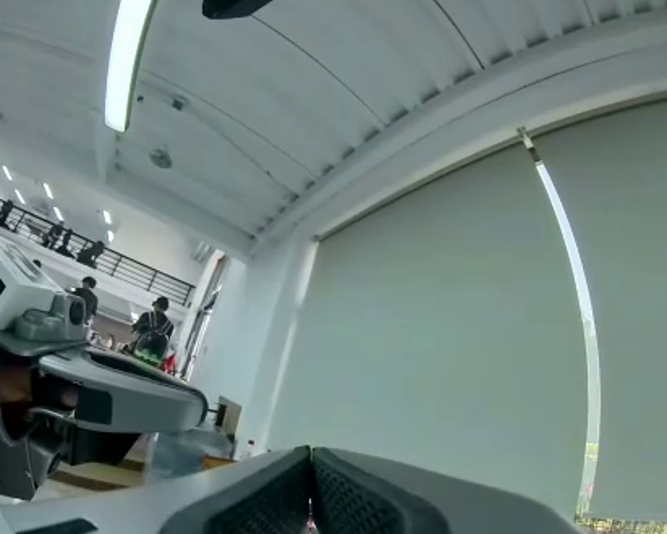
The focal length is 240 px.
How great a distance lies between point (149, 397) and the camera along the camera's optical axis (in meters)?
0.104

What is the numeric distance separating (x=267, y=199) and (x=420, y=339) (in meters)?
2.273

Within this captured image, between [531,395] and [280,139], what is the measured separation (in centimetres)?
242.9

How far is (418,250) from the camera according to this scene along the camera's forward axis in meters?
1.512

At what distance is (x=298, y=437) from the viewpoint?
4.495ft

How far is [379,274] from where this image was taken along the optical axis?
1.654 metres

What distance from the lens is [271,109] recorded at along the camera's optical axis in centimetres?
188.0

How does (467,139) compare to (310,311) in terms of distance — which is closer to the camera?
(467,139)

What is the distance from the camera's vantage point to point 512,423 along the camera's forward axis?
68.4 centimetres

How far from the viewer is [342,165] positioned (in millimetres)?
2185

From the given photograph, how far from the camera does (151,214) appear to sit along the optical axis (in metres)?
2.652

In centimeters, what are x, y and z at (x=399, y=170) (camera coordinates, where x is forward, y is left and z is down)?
(182.3, -48.6, -72.4)

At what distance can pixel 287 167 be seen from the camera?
2.363 meters

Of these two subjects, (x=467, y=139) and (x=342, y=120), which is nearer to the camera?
(x=467, y=139)

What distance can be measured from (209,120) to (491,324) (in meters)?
2.563

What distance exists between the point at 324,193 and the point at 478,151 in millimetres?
1296

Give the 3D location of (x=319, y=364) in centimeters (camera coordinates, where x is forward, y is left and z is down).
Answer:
(161.5, 9.1, 68.2)

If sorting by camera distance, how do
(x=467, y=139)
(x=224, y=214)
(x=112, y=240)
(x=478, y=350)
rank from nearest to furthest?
(x=478, y=350)
(x=467, y=139)
(x=224, y=214)
(x=112, y=240)

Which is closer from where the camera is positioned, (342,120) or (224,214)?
(342,120)

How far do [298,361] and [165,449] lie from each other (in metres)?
1.149

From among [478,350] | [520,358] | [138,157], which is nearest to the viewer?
[520,358]

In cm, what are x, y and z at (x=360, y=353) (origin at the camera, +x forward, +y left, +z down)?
(141.2, -16.8, 51.7)

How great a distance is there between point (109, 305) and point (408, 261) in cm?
709.6
